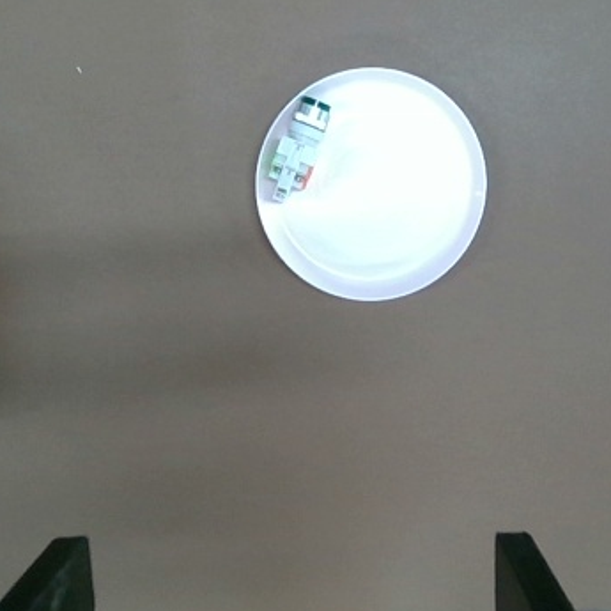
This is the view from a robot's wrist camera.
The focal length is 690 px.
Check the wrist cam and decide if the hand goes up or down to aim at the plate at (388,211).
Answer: Up, in its own frame.
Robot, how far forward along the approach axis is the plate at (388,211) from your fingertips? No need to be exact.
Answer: 415 mm from the fingertips.
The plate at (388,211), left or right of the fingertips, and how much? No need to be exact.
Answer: From here, 56 mm right.
